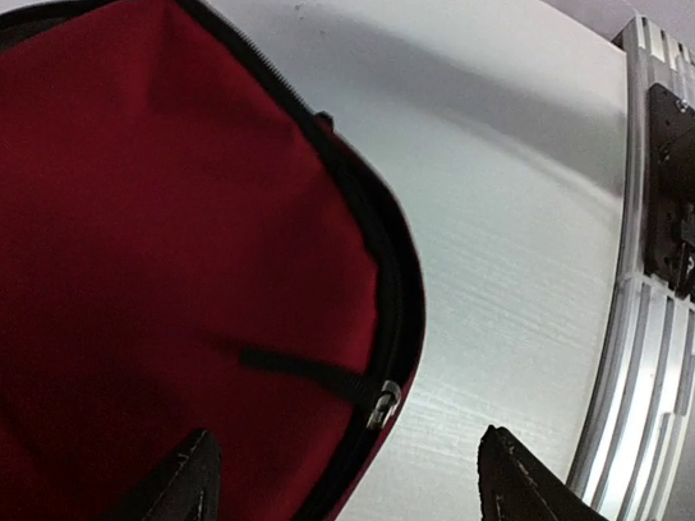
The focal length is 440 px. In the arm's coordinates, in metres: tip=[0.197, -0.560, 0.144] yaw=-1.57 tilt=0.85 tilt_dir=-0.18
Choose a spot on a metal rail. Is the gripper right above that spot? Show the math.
Metal rail: at (653, 353)
Spot straight below the gripper: (304, 417)
Error right in the picture ≈ 0.243 m
Error up in the picture ≈ 0.025 m
Picture right, in the arm's axes = (cos(yaw), sin(yaw)) = (cos(-1.57), sin(-1.57)) = (0.001, -1.000)
Picture up, in the arm's axes = (-sin(yaw), cos(yaw)) = (1.000, 0.001)
Move = error right × picture right + error up × picture up = 0.243 × (0.001, -1.000) + 0.025 × (1.000, 0.001) = (0.025, -0.243) m
Target = tip + move = (0.197, -0.560) + (0.025, -0.243) = (0.222, -0.803) m
Length of the move = √(0.025² + (-0.243)²) = 0.244 m
Lined up (within 0.02 m)? 0.244 ≥ 0.02, so no
